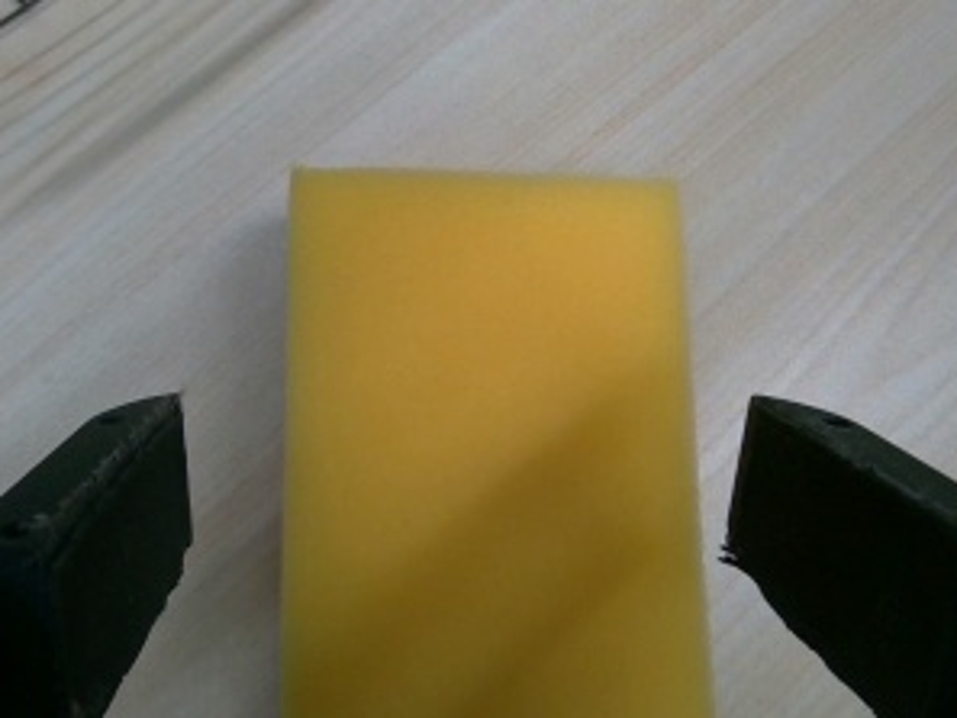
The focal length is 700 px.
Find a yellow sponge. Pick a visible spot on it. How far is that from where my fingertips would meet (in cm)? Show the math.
Where the fingertips would meet: pixel (459, 433), depth: about 11.4 cm
Yellow sponge: pixel (497, 635), depth: about 10.8 cm
Forward = object depth - fingertip depth = 10.8 - 11.4 = -0.6 cm
Right of the fingertips: about 0.6 cm
Down from the fingertips: about 3.1 cm
Distance = sqrt(forward^2 + right^2 + down^2) = sqrt((-0.6)^2 + 0.6^2 + 3.1^2) = 3.2 cm
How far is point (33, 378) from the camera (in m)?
0.142
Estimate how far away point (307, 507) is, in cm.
10.9
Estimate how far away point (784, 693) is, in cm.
14.7
